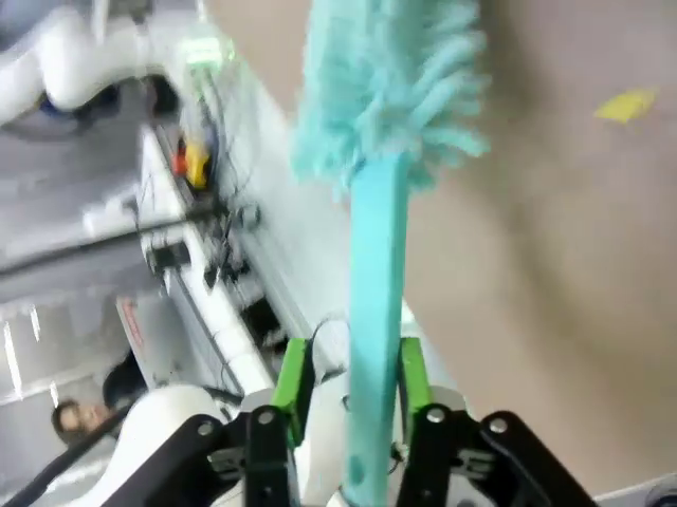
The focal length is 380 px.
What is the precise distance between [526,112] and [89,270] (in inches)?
139.91

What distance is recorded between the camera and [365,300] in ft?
0.433

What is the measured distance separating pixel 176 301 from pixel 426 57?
112.1cm

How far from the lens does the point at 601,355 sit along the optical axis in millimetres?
210

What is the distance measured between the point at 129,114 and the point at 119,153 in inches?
22.34

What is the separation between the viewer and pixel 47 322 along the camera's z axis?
94.69 inches

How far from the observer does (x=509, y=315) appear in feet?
0.867

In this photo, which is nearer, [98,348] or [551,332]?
[551,332]

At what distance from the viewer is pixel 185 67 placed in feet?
2.315

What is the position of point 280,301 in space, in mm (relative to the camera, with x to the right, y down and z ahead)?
(-123, 89, 814)

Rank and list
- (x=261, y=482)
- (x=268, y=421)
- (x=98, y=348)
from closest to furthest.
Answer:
(x=261, y=482) → (x=268, y=421) → (x=98, y=348)

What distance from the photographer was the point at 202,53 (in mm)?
706

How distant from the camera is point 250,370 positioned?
0.797 meters

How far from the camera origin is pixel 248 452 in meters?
0.086

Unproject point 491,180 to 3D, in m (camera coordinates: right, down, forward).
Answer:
(0.107, -0.056, 0.248)

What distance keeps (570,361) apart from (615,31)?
220 mm

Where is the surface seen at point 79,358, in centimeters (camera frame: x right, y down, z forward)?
(-205.1, 78.1, 247.8)

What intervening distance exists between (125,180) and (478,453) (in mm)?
4119

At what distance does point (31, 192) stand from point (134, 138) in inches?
52.01

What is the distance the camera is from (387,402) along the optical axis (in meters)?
0.131

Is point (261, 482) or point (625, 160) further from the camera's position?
point (625, 160)

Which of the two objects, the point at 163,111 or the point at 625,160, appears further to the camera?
the point at 163,111

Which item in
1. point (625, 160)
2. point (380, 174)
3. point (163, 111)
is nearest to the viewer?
point (380, 174)
